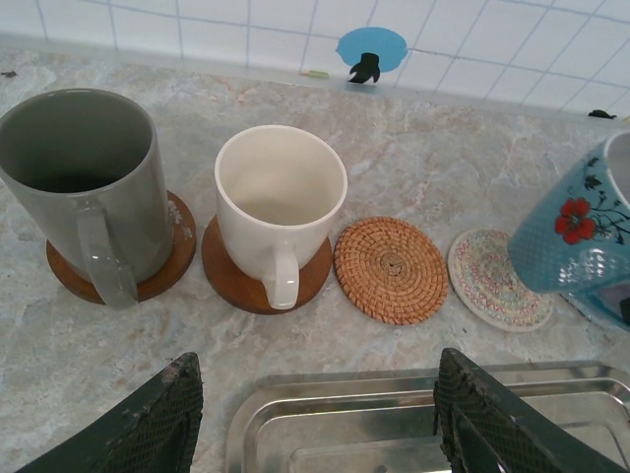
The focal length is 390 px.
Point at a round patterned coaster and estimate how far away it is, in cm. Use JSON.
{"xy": [487, 281], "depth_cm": 35.7}
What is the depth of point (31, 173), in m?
0.223
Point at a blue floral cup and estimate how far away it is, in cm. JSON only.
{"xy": [572, 236], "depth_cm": 24.3}
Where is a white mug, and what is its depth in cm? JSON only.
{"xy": [282, 197], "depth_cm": 29.6}
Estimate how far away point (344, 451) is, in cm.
26.5
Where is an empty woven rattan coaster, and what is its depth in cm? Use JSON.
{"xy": [392, 270], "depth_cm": 34.5}
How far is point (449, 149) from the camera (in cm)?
45.6
